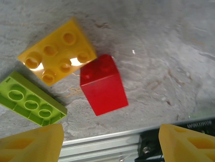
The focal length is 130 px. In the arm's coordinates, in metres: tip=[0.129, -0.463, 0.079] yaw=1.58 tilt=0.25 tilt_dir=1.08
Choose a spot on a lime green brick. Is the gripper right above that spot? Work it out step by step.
Lime green brick: pixel (32, 99)
Going straight down, the gripper lands at: (104, 105)
Error right in the image ≈ -0.064 m
Error up in the image ≈ 0.001 m
Image right, in the arm's axes = (cos(yaw), sin(yaw)) = (cos(1.58), sin(1.58)) = (-0.009, 1.000)
Image up, in the arm's axes = (-sin(yaw), cos(yaw)) = (-1.000, -0.009)
Move = error right · image right + error up · image up = -0.064 · (-0.009, 1.000) + 0.001 · (-1.000, -0.009) = (0.000, -0.064) m
Target = tip + move = (0.129, -0.463) + (0.000, -0.064) = (0.129, -0.527) m
Length of the move = √(0.000² + (-0.064)²) = 0.064 m
Lined up (within 0.02 m)? 0.064 ≥ 0.02, so no
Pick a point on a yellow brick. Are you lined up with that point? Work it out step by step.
Yellow brick: pixel (57, 55)
Going straight down, the gripper lands at: (104, 105)
Error right in the image ≈ -0.031 m
Error up in the image ≈ 0.044 m
Image right, in the arm's axes = (cos(yaw), sin(yaw)) = (cos(1.58), sin(1.58)) = (-0.009, 1.000)
Image up, in the arm's axes = (-sin(yaw), cos(yaw)) = (-1.000, -0.009)
Move = error right · image right + error up · image up = -0.031 · (-0.009, 1.000) + 0.044 · (-1.000, -0.009) = (-0.044, -0.031) m
Target = tip + move = (0.129, -0.463) + (-0.044, -0.031) = (0.085, -0.494) m
Length of the move = √((-0.044)² + (-0.031)²) = 0.054 m
Lined up (within 0.02 m)? 0.054 ≥ 0.02, so no
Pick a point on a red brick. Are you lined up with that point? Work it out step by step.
Red brick: pixel (103, 84)
Going straight down, the gripper lands at: (104, 105)
Error right in the image ≈ 0.000 m
Error up in the image ≈ 0.023 m
Image right, in the arm's axes = (cos(yaw), sin(yaw)) = (cos(1.58), sin(1.58)) = (-0.009, 1.000)
Image up, in the arm's axes = (-sin(yaw), cos(yaw)) = (-1.000, -0.009)
Move = error right · image right + error up · image up = 0.000 · (-0.009, 1.000) + 0.023 · (-1.000, -0.009) = (-0.023, 0.000) m
Target = tip + move = (0.129, -0.463) + (-0.023, 0.000) = (0.106, -0.463) m
Length of the move = √((-0.023)² + 0.000²) = 0.023 m
Lined up (within 0.02 m)? 0.023 ≥ 0.02, so no
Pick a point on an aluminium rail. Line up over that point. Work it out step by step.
Aluminium rail: pixel (110, 142)
Going straight down, the gripper lands at: (104, 105)
Error right in the image ≈ 0.014 m
Error up in the image ≈ -0.111 m
Image right, in the arm's axes = (cos(yaw), sin(yaw)) = (cos(1.58), sin(1.58)) = (-0.009, 1.000)
Image up, in the arm's axes = (-sin(yaw), cos(yaw)) = (-1.000, -0.009)
Move = error right · image right + error up · image up = 0.014 · (-0.009, 1.000) + (-0.111) · (-1.000, -0.009) = (0.111, 0.015) m
Target = tip + move = (0.129, -0.463) + (0.111, 0.015) = (0.240, -0.448) m
Length of the move = √(0.111² + 0.015²) = 0.112 m
Already lined up (within 0.02 m)? 0.112 ≥ 0.02, so no
